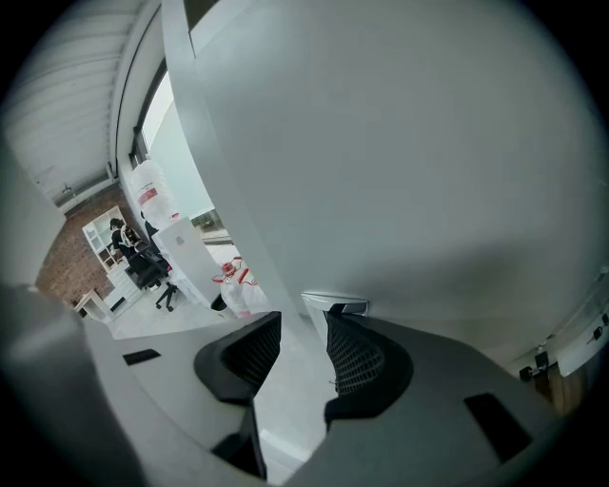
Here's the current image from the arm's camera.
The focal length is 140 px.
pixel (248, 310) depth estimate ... 75.1 centimeters
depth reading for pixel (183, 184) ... 133.4 centimeters
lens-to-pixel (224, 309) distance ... 86.8 centimeters
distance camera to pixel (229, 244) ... 139.4 centimeters
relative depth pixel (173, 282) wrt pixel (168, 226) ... 29.6 centimeters
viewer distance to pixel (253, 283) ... 63.1 centimeters
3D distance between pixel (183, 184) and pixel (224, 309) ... 149.6 centimeters
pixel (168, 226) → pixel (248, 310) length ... 81.9 centimeters
